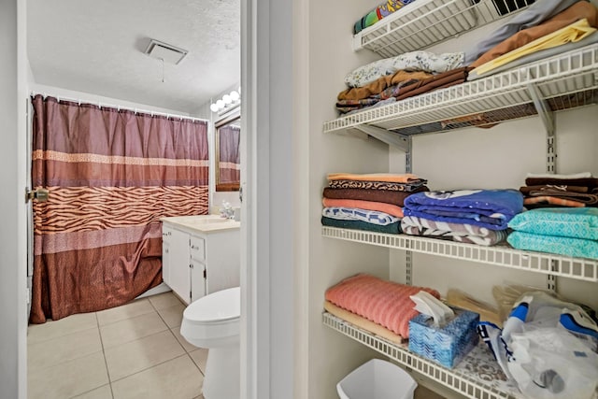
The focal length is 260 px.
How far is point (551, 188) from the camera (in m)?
0.660
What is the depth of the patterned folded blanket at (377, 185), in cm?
86.5
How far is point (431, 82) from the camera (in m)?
0.720
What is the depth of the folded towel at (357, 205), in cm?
85.8
